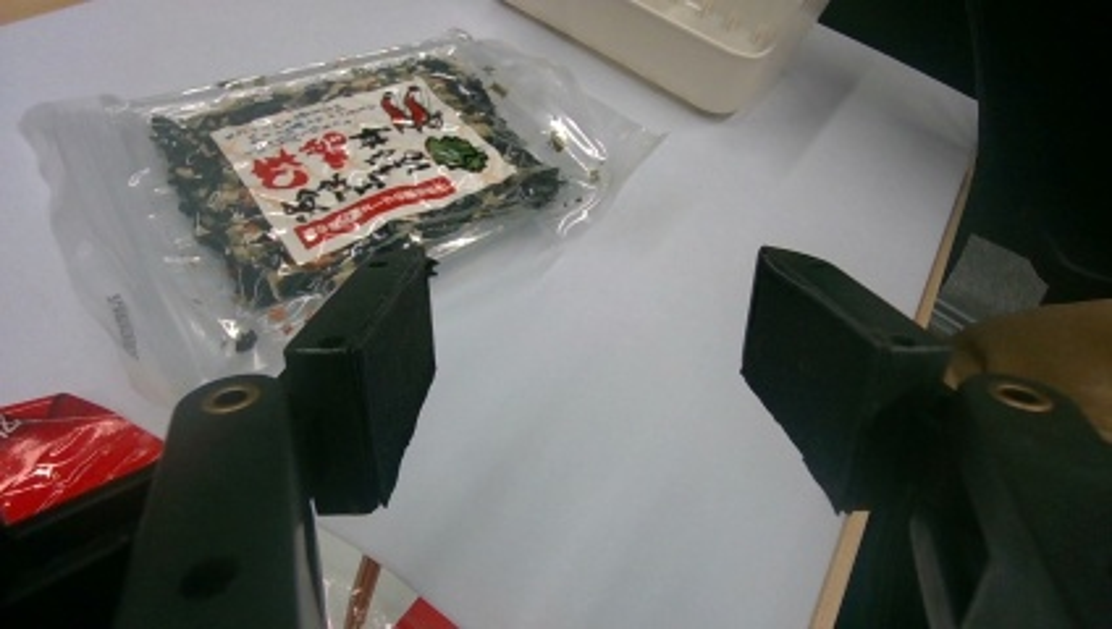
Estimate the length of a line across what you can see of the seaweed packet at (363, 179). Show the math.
Physical span: about 27.4 cm
Edges: (67, 263), (610, 110)
Span in the image = sqrt((610 - 67)^2 + (263 - 110)^2) = 564 px
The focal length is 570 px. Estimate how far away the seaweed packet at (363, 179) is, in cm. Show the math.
Depth = focal length * physical span / span in the image = 570 * 27.4 / 564 = 27.7 cm
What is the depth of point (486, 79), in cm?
34.9
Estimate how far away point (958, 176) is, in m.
0.410
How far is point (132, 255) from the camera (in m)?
0.236
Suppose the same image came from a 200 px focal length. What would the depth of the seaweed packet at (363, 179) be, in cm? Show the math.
Depth = focal length * physical span / span in the image = 200 * 27.4 / 564 = 9.7 cm
